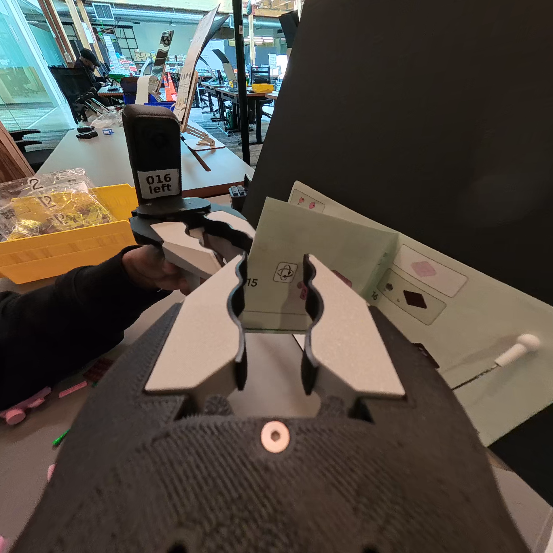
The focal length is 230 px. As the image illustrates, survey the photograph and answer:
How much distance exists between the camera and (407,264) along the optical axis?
19.1cm

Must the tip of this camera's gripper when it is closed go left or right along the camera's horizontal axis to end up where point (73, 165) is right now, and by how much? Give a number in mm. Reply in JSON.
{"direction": "left", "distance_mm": 828}

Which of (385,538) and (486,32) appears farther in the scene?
(486,32)

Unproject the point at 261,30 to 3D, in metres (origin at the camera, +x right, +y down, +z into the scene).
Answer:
(-0.312, -5.163, 4.878)

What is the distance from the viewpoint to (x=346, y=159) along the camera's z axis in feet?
0.757

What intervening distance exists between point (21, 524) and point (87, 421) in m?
0.345

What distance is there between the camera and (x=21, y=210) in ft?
1.677

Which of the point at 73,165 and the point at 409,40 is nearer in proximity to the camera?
the point at 409,40

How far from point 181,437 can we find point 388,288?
0.195 meters

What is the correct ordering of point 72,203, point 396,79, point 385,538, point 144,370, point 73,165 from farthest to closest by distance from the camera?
point 73,165, point 72,203, point 396,79, point 144,370, point 385,538

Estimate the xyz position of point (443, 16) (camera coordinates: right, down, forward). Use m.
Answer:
(0.119, -0.186, 0.166)

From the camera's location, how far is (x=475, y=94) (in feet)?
0.511

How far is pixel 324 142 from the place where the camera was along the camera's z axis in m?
0.251

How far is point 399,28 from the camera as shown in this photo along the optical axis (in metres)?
0.189

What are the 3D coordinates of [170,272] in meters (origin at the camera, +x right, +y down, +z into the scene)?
(-0.116, -0.004, 0.254)

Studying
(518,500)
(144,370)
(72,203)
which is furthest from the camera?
(72,203)

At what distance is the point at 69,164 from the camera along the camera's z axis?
37.63 inches

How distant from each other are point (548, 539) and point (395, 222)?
0.344 meters

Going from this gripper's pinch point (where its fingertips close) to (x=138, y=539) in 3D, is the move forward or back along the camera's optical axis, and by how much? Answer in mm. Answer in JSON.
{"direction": "back", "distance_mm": 115}

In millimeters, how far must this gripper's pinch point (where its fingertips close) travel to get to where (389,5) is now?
235

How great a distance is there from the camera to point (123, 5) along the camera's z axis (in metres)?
4.609

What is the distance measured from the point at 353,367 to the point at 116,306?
341 mm

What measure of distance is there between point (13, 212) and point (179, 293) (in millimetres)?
421

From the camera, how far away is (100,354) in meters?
0.349

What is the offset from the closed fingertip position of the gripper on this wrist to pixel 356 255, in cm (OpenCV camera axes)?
(6.3, -0.2, 3.0)

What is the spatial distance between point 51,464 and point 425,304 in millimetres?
431
